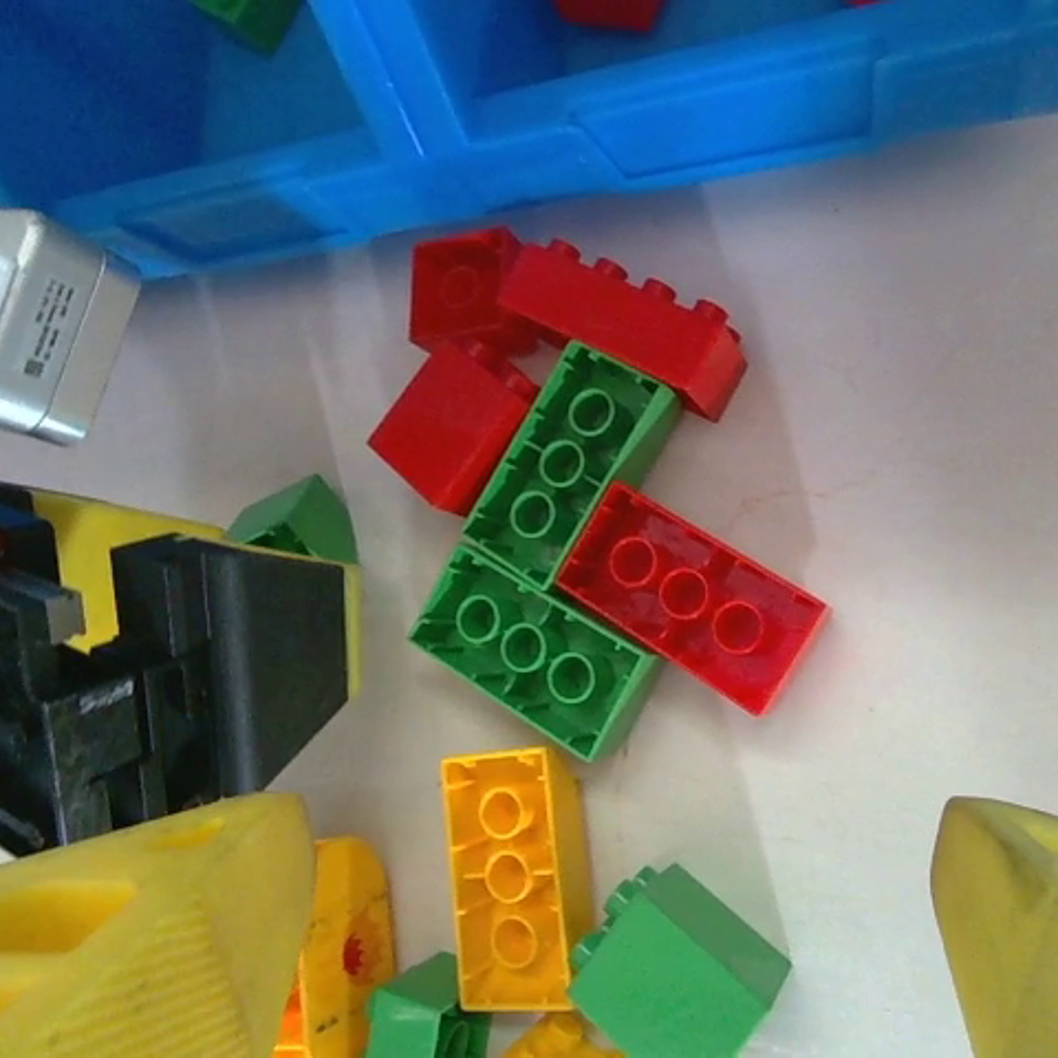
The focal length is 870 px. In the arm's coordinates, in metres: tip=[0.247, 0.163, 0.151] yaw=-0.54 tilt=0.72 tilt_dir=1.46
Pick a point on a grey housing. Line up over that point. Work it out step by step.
Grey housing: pixel (12, 309)
Where the gripper would land: (807, 751)
Error right in the picture ≈ -0.131 m
Error up in the picture ≈ 0.086 m
Picture right, in the arm's axes = (cos(yaw), sin(yaw)) = (cos(-0.54), sin(-0.54)) = (0.858, -0.514)
Picture up, in the arm's axes = (-sin(yaw), cos(yaw)) = (0.514, 0.858)
Move = error right * picture right + error up * picture up = -0.131 * (0.858, -0.514) + 0.086 * (0.514, 0.858) = (-0.068, 0.141) m
Goal = tip + move = (0.247, 0.163) + (-0.068, 0.141) = (0.179, 0.304) m
Length of the move = sqrt((-0.068)^2 + 0.141^2) = 0.157 m
Lined up already (within 0.02 m)? 0.157 >= 0.02, so no
